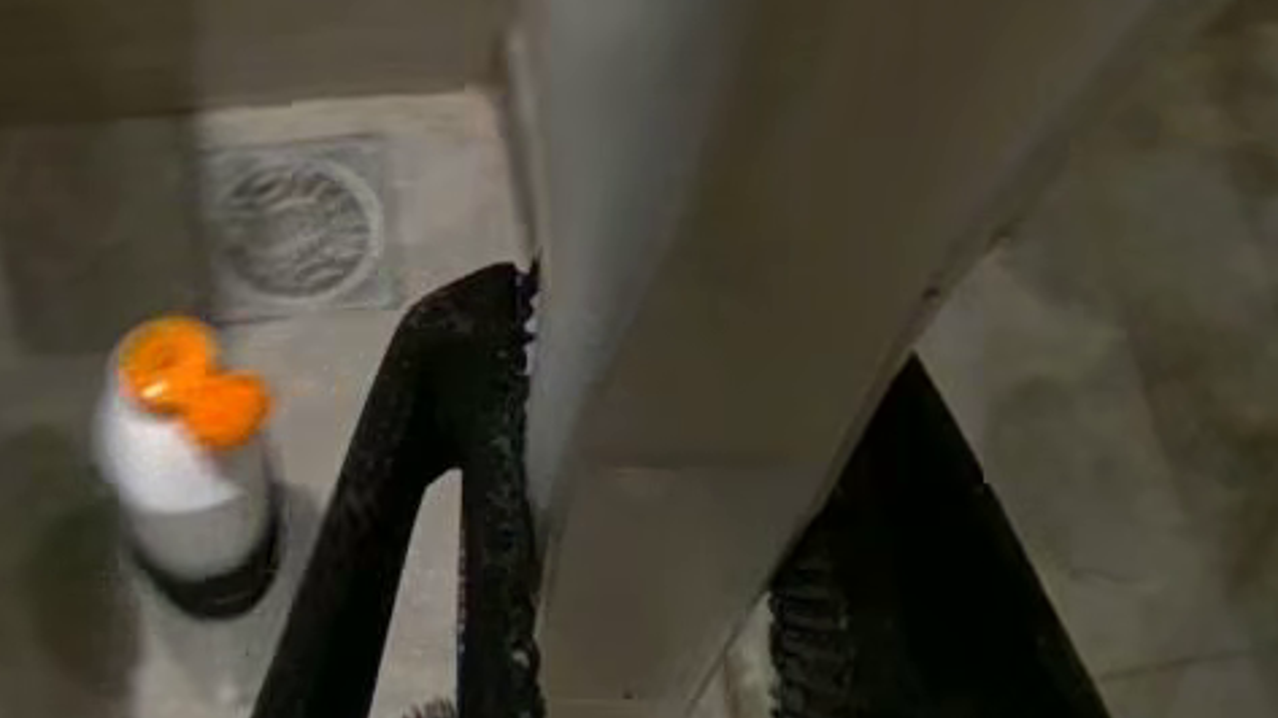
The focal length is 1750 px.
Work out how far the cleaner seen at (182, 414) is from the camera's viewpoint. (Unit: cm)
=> 58 centimeters
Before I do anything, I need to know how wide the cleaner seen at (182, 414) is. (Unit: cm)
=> 6 centimeters
